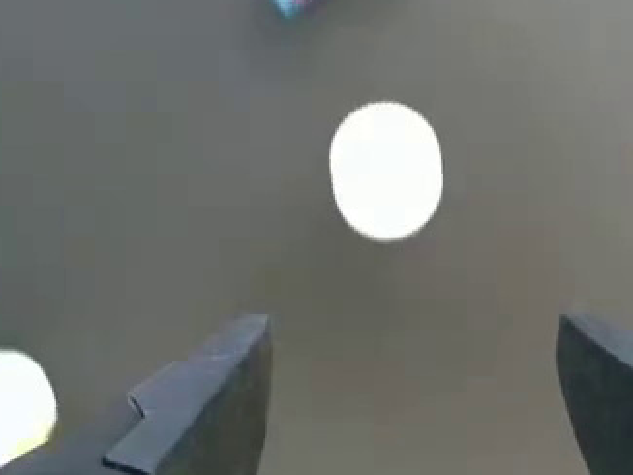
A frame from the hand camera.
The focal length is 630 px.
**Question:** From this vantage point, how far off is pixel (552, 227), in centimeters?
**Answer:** Depth: 22.8 cm.

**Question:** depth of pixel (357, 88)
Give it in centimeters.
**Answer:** 23.6 cm or so.

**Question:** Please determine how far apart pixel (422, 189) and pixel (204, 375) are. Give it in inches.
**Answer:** Looks like 6.5 in.

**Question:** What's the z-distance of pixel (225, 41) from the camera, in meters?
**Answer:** 0.242 m, roughly.

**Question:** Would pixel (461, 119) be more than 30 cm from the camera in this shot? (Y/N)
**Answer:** N.

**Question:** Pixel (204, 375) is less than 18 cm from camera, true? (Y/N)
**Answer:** Y.

